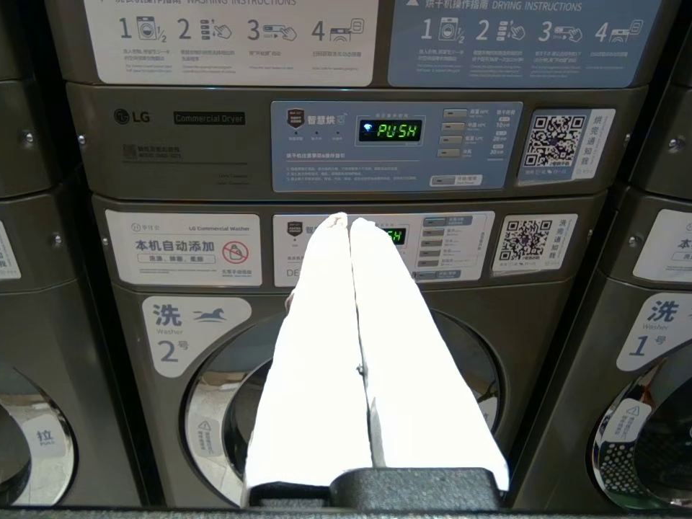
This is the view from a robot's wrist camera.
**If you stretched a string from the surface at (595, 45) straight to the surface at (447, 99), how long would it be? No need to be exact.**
Measured in 3D, the distance from the surface at (595, 45) to the surface at (447, 99) is 165 millimetres.

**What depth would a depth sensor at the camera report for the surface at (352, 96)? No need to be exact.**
In camera coordinates, the surface at (352, 96) has a depth of 512 millimetres.

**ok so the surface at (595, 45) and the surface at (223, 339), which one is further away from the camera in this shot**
Measured from the camera, the farther of the surface at (595, 45) and the surface at (223, 339) is the surface at (223, 339).

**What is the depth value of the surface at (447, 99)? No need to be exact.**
The distance from the camera to the surface at (447, 99) is 529 millimetres.

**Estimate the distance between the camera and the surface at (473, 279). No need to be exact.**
The range from the camera to the surface at (473, 279) is 666 millimetres.

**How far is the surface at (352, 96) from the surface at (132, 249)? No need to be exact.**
The vector from the surface at (352, 96) to the surface at (132, 249) has a length of 325 millimetres.

